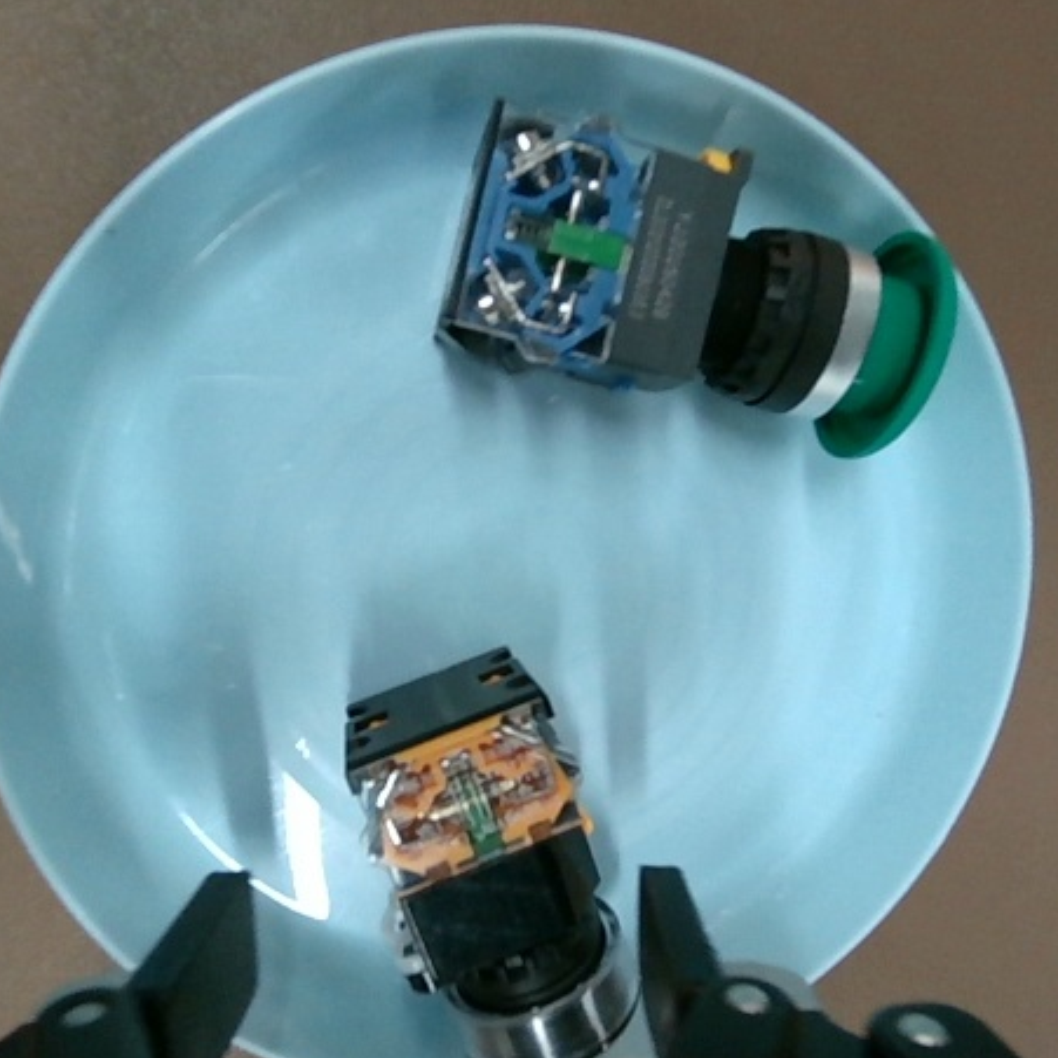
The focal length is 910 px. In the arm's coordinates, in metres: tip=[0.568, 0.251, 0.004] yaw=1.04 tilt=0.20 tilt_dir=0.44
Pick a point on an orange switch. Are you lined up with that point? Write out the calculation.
Orange switch: at (463, 801)
Going straight down, the gripper lands at: (447, 907)
Offset right in the picture: about 0.003 m
Offset up in the picture: about 0.025 m
Picture right, in the arm's axes = (cos(yaw), sin(yaw)) = (cos(1.04), sin(1.04)) = (0.506, 0.862)
Picture up, in the arm's axes = (-sin(yaw), cos(yaw)) = (-0.862, 0.506)
Move = offset right * picture right + offset up * picture up = 0.003 * (0.506, 0.862) + 0.025 * (-0.862, 0.506) = (-0.020, 0.015) m
Target = tip + move = (0.568, 0.251) + (-0.020, 0.015) = (0.548, 0.266) m
Distance to move = sqrt((-0.020)^2 + 0.015^2) = 0.025 m
Lined up (within 0.02 m)? 0.025 >= 0.02, so no
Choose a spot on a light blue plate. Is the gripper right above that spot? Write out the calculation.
Light blue plate: at (216, 580)
Going straight down, the gripper lands at: (447, 907)
Offset right in the picture: about -0.037 m
Offset up in the picture: about 0.059 m
Picture right, in the arm's axes = (cos(yaw), sin(yaw)) = (cos(1.04), sin(1.04)) = (0.506, 0.862)
Picture up, in the arm's axes = (-sin(yaw), cos(yaw)) = (-0.862, 0.506)
Move = offset right * picture right + offset up * picture up = -0.037 * (0.506, 0.862) + 0.059 * (-0.862, 0.506) = (-0.070, -0.002) m
Target = tip + move = (0.568, 0.251) + (-0.070, -0.002) = (0.498, 0.249) m
Distance to move = sqrt((-0.070)^2 + (-0.002)^2) = 0.070 m
Lined up (within 0.02 m)? 0.070 >= 0.02, so no
